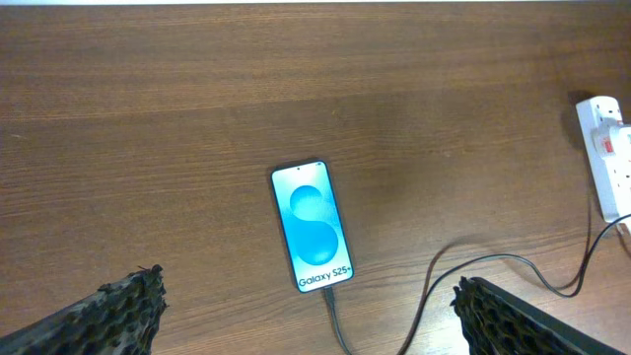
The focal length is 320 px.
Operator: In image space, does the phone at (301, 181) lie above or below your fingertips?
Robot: above
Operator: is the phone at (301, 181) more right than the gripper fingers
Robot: no
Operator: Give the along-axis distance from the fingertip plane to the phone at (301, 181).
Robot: approximately 29.9 centimetres
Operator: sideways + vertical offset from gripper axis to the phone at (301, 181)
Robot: 1.9 centimetres to the left, 11.4 centimetres down
